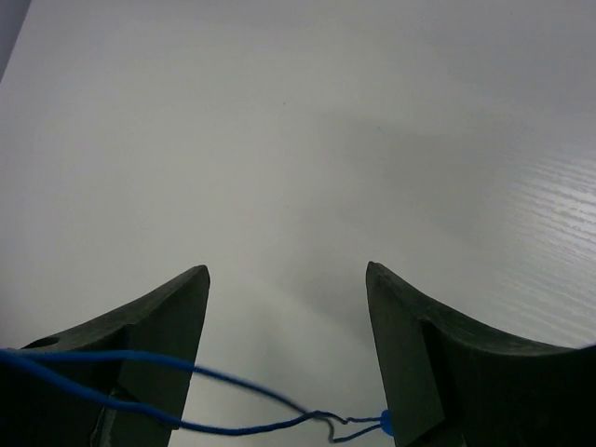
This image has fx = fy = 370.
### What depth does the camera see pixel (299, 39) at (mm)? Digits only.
241

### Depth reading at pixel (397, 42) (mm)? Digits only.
206

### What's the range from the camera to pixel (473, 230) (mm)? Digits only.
171

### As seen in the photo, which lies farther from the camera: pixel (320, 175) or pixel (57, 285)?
pixel (57, 285)

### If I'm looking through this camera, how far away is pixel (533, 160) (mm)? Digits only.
163

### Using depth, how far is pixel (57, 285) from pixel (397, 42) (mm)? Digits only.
339

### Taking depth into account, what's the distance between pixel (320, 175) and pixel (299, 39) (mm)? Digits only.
98

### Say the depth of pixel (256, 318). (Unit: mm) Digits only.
221

